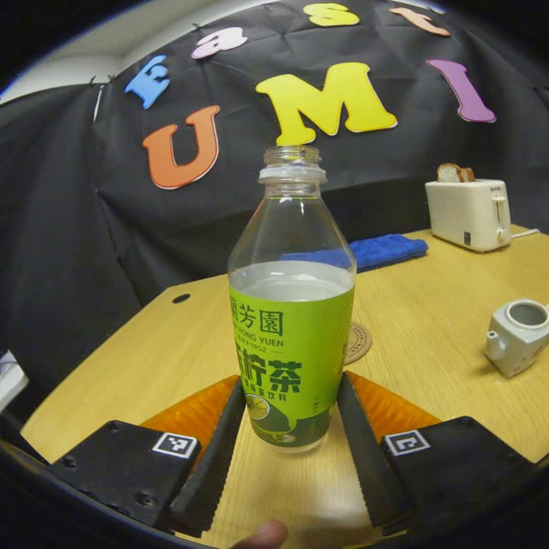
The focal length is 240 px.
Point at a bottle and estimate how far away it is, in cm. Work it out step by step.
Pixel: (290, 260)
Opposite edges: (230, 298), (352, 298)
Size in the image = 352 - 230 = 122 px
True size ≈ 5.2 cm
Distance = focal length × true size / size in the image = 240 × 5.2 / 122 = 10.2 cm
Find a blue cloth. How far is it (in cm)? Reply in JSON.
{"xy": [385, 250], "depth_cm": 48.4}
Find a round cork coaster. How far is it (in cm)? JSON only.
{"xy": [358, 344], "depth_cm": 26.1}
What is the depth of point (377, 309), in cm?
32.6
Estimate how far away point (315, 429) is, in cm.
11.8
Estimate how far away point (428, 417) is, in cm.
8.1
